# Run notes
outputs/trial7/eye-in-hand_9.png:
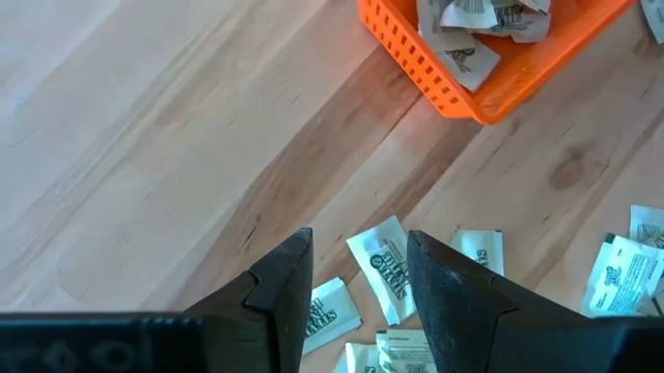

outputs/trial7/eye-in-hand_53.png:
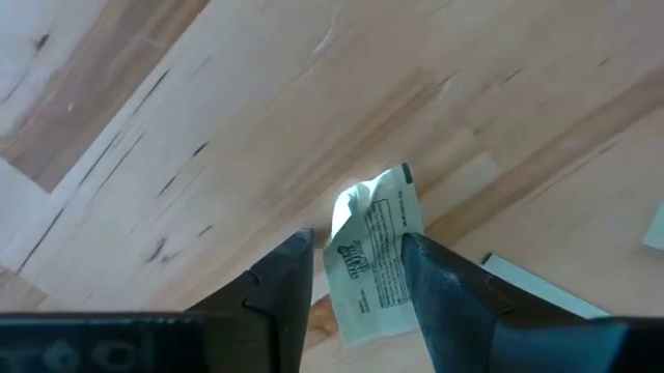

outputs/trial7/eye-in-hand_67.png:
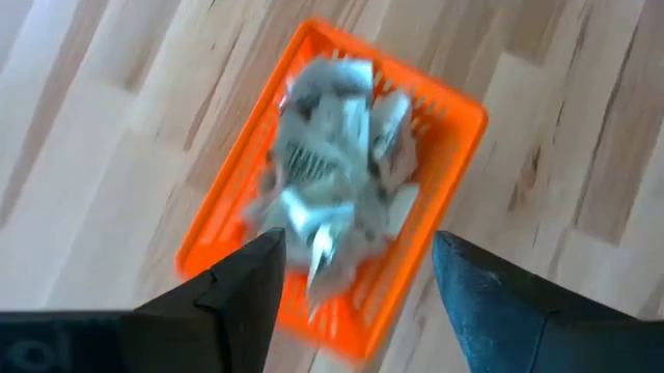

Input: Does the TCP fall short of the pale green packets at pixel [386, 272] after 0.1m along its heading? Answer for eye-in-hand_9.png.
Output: No.
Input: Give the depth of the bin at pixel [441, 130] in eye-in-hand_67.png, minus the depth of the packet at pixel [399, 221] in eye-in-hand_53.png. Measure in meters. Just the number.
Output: 0.111
